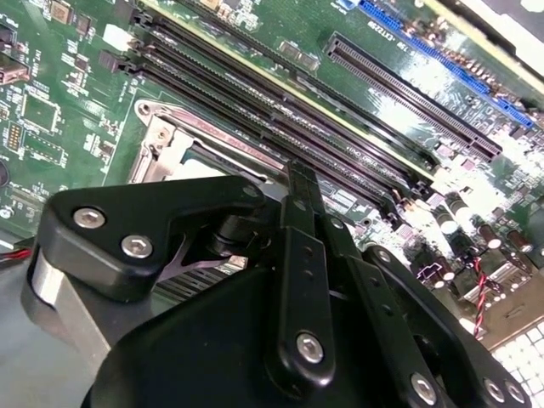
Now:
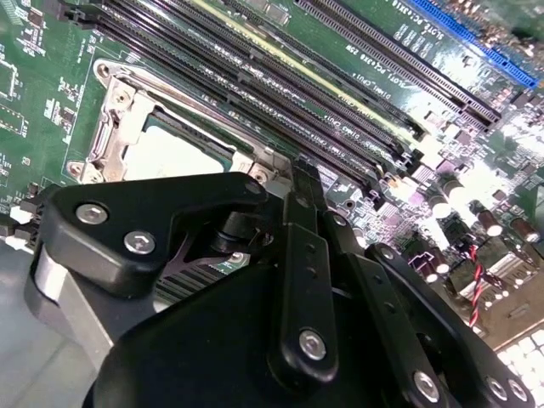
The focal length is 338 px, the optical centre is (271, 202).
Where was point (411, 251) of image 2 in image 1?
[420, 261]
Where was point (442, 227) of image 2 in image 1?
[448, 239]
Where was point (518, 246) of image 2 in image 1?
[512, 253]
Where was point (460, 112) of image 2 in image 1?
[468, 147]
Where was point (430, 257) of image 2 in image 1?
[438, 267]
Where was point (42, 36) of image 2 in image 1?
[86, 79]
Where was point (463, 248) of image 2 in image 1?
[468, 260]
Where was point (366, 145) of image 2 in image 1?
[383, 172]
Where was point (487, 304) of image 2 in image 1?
[487, 305]
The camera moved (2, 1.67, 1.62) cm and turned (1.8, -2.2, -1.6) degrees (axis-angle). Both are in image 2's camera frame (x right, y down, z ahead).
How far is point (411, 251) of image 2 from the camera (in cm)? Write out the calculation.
In image 1: (420, 261)
Lens distortion: small
With the camera's turn undone = (420, 261) rotated by (-1.8, 2.2, 1.6) degrees = (435, 278)
Shift in y = 278 - 251 = 27 px
Pixels from centre = 278 - 202 = 76 px
Depth = (focal length × move down - pixels from centre × move ahead) / shift = (338 × 1.67 - 76 × 1.62) / 27 = (564.46 - 123.12) / 27 = 441.34 / 27 = 16.3 cm
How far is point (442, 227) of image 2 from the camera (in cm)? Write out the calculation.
In image 1: (448, 239)
Lens distortion: small
With the camera's turn undone = (448, 239) rotated by (-1.8, 2.2, 1.6) degrees = (464, 256)
Shift in y = 256 - 227 = 29 px
Pixels from centre = 256 - 202 = 54 px
Depth = (focal length × move down - pixels from centre × move ahead) / shift = (338 × 1.67 - 54 × 1.62) / 29 = (564.46 - 87.48) / 29 = 476.98 / 29 = 16.4 cm
